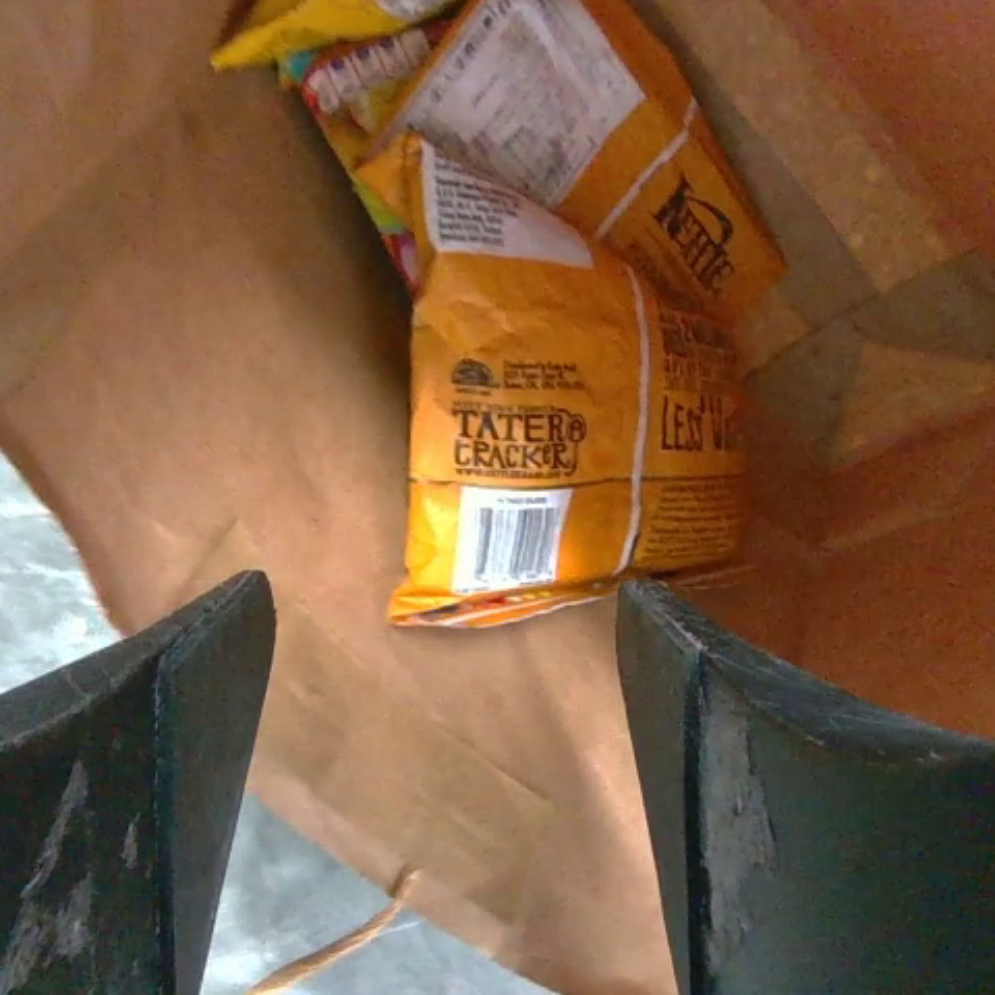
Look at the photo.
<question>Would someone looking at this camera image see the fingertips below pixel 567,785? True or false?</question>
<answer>False.</answer>
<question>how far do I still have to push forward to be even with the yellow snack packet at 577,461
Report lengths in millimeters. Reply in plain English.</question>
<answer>Ignoring sideways offset, the yellow snack packet at 577,461 is ahead of the fingertips along the tool axis by 94 mm.</answer>
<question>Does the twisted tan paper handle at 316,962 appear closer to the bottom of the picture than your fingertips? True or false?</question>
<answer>True.</answer>
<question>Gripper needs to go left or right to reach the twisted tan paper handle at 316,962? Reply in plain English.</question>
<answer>For alignment with the twisted tan paper handle at 316,962, the direction of travel is left.</answer>
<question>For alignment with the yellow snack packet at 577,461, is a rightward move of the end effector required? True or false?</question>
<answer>true</answer>
